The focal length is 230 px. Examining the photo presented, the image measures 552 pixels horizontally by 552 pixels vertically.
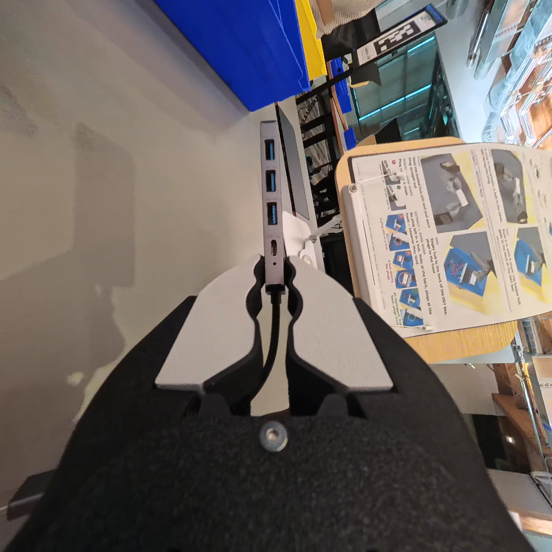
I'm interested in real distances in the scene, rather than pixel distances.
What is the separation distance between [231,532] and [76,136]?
0.212m

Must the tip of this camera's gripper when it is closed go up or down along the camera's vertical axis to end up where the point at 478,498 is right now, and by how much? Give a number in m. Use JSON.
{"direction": "down", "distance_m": 0.052}

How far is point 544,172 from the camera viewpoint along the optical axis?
1.377 ft

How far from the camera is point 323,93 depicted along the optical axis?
329.7 centimetres

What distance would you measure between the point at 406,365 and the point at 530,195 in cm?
53.4

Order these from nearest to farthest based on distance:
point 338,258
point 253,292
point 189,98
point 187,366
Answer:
point 187,366 < point 253,292 < point 189,98 < point 338,258

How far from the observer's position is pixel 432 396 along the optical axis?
6.1cm

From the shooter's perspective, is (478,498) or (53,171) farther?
(53,171)

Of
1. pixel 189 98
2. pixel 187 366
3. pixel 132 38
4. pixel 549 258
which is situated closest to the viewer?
pixel 187 366

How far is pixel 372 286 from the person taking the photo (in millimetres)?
322

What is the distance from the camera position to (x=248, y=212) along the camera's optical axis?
328 mm

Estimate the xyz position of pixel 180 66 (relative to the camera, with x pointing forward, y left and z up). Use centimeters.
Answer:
(25.5, 10.5, 23.1)

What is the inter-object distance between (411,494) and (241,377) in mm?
45

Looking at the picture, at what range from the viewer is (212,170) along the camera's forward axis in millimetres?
271

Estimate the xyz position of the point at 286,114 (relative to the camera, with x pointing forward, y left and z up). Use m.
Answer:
(0.577, -0.027, 0.403)

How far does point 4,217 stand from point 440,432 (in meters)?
0.195

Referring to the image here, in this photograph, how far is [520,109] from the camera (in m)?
3.512

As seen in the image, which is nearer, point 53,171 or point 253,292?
point 253,292

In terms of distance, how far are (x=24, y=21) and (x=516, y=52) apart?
5.244 metres

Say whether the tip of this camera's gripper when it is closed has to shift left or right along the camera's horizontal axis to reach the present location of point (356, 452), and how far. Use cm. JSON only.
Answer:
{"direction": "right", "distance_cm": 1.7}

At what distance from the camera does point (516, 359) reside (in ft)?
14.683

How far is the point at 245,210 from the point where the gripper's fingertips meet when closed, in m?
0.198

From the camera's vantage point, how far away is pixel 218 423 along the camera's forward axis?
0.168ft

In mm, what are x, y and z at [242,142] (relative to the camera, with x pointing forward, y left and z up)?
(350, 51, 202)

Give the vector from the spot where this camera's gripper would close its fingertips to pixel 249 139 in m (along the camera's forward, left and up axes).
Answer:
(0.229, 0.041, 0.211)

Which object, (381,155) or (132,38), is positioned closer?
(132,38)

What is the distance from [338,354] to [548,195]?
23.69 inches
